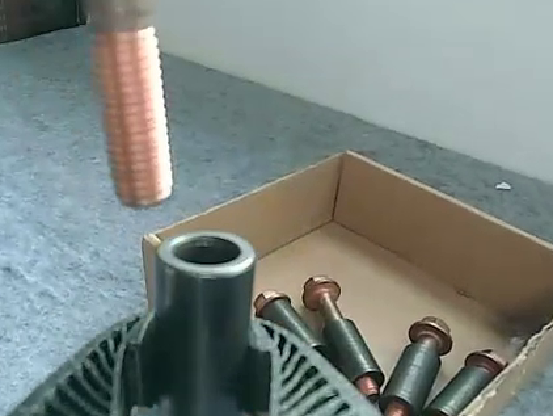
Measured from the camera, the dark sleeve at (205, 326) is 102 mm away.
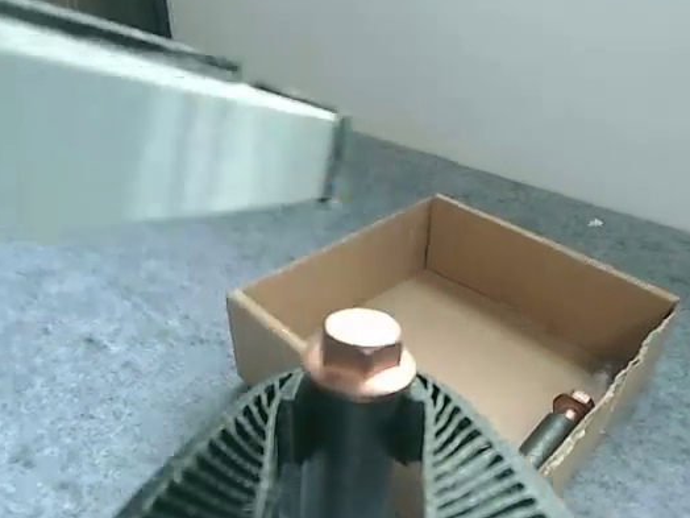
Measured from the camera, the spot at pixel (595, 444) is 257 mm away.
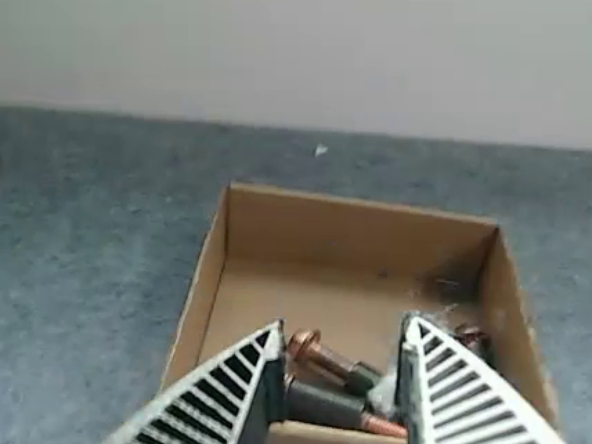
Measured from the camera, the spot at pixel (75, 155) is 440 mm away.
